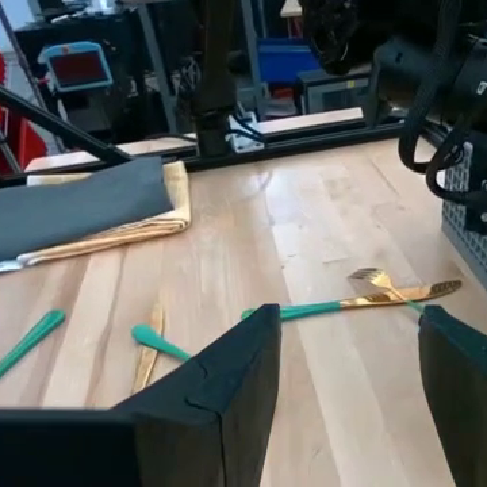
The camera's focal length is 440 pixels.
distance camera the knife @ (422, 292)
roughly 17.4in
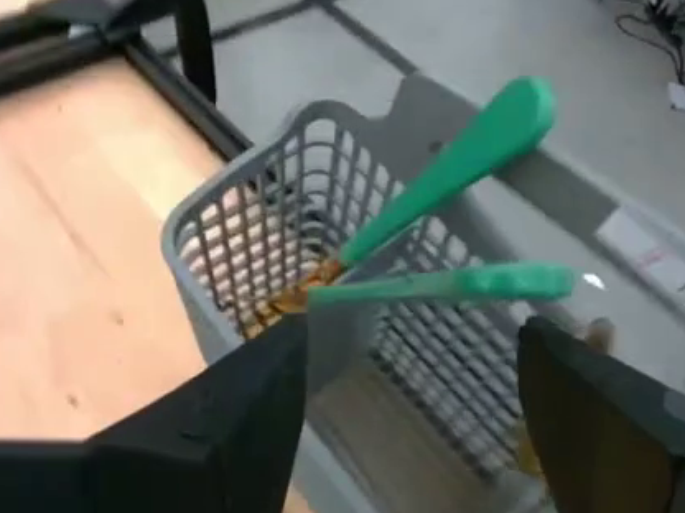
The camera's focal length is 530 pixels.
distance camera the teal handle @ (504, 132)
roughly 5.9in
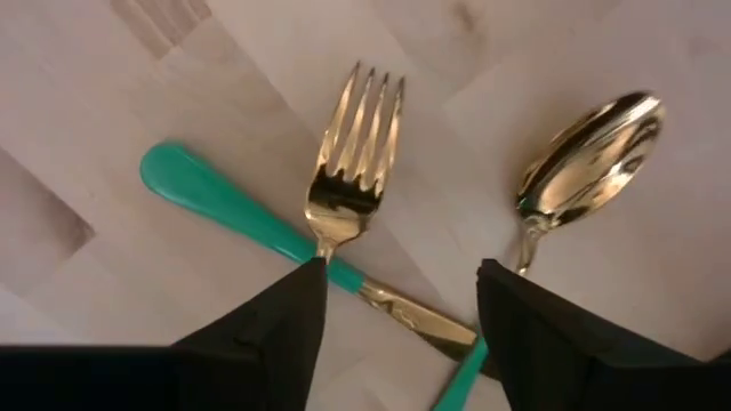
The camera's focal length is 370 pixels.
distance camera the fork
roughly 4.8in
